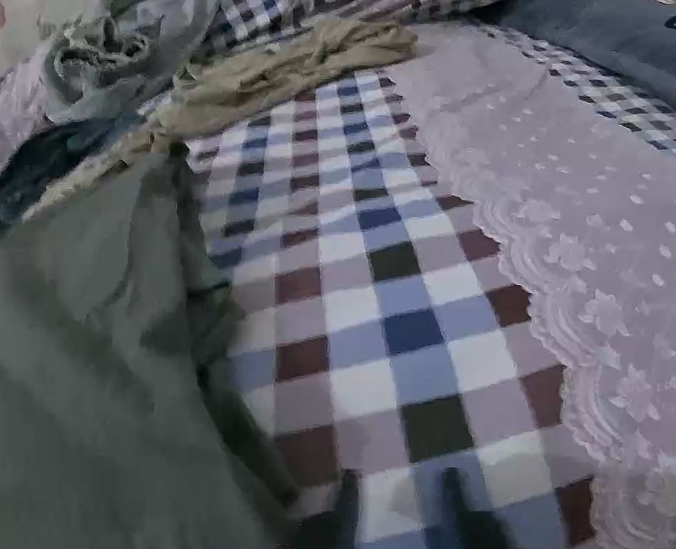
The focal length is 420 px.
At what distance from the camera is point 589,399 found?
0.140 metres

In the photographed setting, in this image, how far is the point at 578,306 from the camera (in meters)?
0.170

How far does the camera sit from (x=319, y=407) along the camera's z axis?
16.1cm

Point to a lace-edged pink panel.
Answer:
(614, 309)

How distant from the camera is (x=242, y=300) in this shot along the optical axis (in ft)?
0.718

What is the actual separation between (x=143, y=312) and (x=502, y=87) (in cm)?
45.8

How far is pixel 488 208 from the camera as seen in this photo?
0.239m

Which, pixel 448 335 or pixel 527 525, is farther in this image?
pixel 448 335

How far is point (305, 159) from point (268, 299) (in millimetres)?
196

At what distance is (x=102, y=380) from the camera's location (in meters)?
0.170

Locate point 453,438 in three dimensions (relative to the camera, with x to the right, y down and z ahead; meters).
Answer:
(0.041, 0.058, 0.139)

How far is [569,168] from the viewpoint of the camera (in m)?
0.273

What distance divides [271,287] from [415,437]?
0.115m

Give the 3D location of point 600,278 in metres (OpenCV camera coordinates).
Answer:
(0.129, -0.004, 0.181)

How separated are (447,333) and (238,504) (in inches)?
4.30

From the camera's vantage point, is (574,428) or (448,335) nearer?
(574,428)

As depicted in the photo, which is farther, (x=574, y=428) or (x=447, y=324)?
(x=447, y=324)

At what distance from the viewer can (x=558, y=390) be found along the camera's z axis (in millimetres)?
144
